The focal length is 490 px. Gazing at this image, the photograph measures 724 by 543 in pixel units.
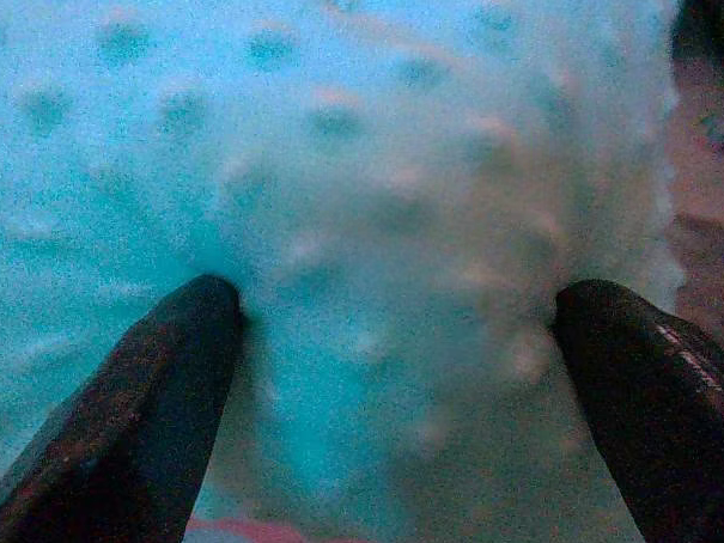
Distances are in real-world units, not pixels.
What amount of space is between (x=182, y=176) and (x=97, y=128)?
22mm

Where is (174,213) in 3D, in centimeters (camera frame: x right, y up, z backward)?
(-3.1, 1.0, -8.0)

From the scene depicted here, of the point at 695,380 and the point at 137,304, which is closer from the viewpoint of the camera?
the point at 695,380

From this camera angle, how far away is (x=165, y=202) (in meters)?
0.081

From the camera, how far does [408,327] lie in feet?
0.252

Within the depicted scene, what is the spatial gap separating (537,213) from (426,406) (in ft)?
0.125

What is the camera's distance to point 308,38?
0.254ft

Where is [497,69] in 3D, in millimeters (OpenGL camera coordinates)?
(22, 33, -78)

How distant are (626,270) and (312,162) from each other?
0.211ft

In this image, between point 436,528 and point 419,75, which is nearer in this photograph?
point 419,75

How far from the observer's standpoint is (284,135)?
0.077 m

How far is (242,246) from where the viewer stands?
7.9 centimetres

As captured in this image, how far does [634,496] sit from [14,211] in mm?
121

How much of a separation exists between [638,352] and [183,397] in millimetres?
64

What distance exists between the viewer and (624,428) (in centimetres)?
8.0

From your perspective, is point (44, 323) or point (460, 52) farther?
point (44, 323)

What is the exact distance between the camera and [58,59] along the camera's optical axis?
8.6 cm

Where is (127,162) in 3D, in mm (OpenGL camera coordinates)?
(-42, 20, -86)

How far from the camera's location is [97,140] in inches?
3.37

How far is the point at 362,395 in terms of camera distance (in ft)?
0.278
